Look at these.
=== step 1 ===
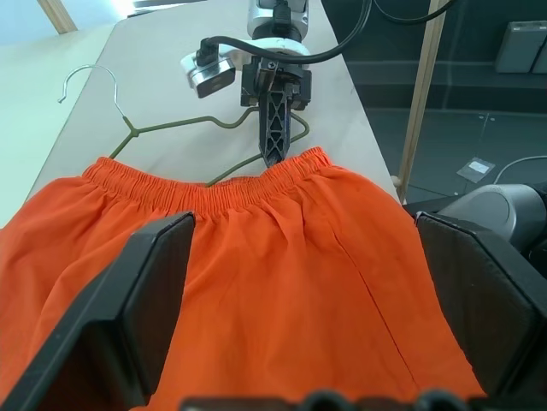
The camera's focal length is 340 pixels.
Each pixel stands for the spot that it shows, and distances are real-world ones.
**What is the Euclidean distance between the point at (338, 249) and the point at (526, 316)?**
Roughly 18.7 centimeters

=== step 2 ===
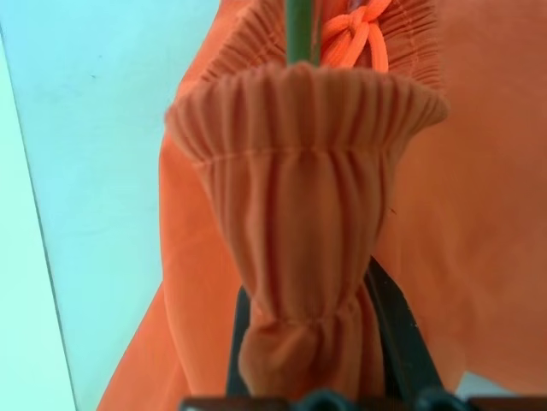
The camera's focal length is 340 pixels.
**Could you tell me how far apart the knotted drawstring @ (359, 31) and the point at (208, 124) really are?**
Roughly 6.2 centimeters

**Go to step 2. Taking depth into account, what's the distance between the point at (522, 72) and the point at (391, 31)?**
Roughly 7.3 centimeters

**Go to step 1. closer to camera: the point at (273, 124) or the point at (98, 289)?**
The point at (98, 289)

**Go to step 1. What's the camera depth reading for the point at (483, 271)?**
Roughly 7.2 centimeters

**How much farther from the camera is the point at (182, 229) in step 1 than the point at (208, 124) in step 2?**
2.7 centimeters

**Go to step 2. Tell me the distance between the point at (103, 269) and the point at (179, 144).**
Roughly 18.5 centimeters

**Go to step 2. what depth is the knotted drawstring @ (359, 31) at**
Roughly 9.9 centimeters

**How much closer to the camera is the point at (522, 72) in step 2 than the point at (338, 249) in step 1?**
11.1 centimeters

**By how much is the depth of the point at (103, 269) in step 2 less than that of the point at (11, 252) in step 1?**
3.8 centimeters

